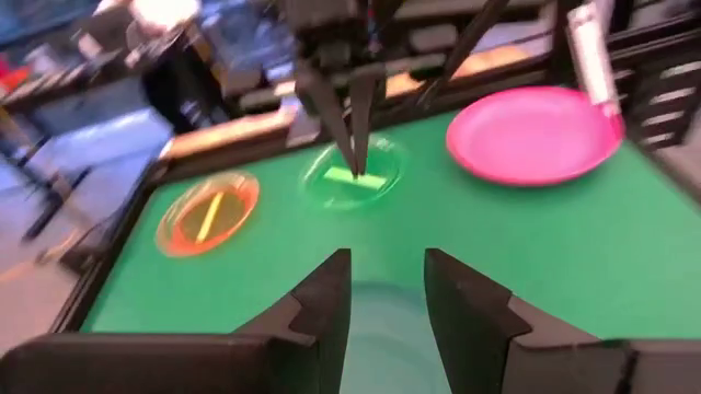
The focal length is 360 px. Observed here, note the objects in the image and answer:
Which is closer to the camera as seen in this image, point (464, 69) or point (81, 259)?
point (81, 259)

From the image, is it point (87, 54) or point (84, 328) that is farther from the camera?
point (87, 54)

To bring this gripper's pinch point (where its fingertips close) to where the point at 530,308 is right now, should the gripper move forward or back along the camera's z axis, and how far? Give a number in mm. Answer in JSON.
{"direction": "back", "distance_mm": 41}

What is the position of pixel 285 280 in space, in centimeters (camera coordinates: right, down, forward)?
(-7.9, 9.3, 41.0)

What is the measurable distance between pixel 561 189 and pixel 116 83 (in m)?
1.974

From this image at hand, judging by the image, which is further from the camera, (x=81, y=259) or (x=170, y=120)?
(x=170, y=120)

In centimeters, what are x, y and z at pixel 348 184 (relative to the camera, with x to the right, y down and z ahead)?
(-0.7, -2.2, 49.9)

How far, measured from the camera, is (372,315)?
34.4 cm

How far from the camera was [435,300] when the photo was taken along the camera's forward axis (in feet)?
0.307

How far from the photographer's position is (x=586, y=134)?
1.392 feet

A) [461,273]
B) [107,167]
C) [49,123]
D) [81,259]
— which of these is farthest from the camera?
[49,123]

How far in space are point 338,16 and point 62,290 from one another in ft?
7.343

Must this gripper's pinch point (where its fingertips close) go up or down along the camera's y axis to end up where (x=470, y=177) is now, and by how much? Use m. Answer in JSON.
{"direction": "up", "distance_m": 0.047}

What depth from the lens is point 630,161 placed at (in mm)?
396

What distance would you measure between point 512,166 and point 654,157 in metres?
0.147

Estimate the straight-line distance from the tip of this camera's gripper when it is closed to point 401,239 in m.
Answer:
0.301

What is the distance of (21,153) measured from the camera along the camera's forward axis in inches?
93.23

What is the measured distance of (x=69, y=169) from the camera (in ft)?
9.424

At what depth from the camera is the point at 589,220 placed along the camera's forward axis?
35.9cm

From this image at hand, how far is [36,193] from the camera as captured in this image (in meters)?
2.719

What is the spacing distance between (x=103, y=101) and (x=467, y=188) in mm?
3642

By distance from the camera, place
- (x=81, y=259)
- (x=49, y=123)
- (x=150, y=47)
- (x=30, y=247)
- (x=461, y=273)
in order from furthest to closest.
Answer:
1. (x=49, y=123)
2. (x=30, y=247)
3. (x=150, y=47)
4. (x=81, y=259)
5. (x=461, y=273)

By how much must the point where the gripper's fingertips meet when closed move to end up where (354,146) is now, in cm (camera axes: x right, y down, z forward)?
(-1.0, -6.2, 16.9)

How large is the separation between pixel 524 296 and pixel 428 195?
0.538 ft

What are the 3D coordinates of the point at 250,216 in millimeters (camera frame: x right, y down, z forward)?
(-148, 23, 510)

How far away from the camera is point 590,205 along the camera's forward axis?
0.370m

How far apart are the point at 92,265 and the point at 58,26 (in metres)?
3.289
